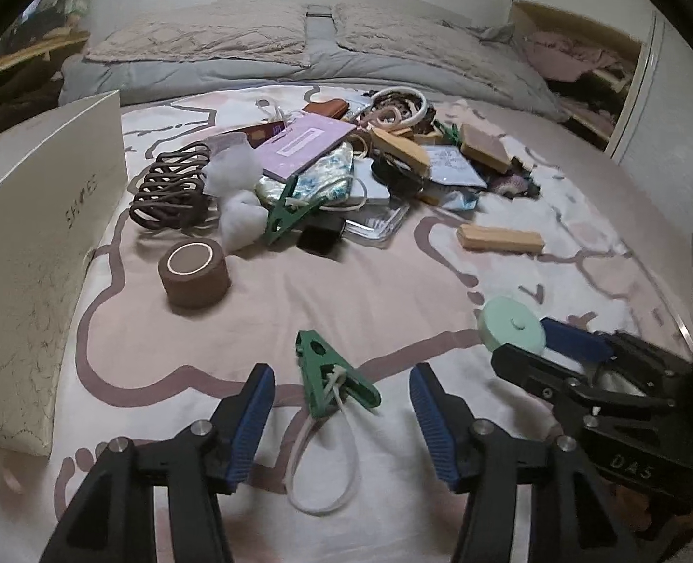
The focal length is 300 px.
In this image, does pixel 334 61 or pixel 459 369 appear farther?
pixel 334 61

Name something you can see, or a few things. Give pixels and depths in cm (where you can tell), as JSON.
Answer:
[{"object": "brown tape roll", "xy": [193, 273], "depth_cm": 15.1}, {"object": "green clothespin", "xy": [331, 379], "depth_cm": 12.4}, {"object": "white shoebox", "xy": [29, 234]}]

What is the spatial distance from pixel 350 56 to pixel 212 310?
0.89 meters

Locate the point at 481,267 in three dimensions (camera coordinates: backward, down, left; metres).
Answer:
(-0.217, -0.012, -0.106)

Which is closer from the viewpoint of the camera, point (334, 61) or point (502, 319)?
point (502, 319)

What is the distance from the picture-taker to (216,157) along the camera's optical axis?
19.0 centimetres

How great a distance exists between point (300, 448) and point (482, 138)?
38.1 cm

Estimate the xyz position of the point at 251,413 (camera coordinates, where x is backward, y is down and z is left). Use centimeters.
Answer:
(-8.6, 4.3, 3.1)

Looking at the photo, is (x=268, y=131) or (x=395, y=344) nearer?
(x=395, y=344)

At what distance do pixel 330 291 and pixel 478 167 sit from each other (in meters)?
0.26

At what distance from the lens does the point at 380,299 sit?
17.8 cm

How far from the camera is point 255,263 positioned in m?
0.19

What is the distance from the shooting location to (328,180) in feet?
0.69

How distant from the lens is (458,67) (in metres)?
0.78

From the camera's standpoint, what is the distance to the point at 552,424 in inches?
4.77

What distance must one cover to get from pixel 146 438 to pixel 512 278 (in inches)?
10.59

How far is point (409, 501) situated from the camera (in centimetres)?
10.0

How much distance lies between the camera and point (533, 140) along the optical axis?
2.042ft
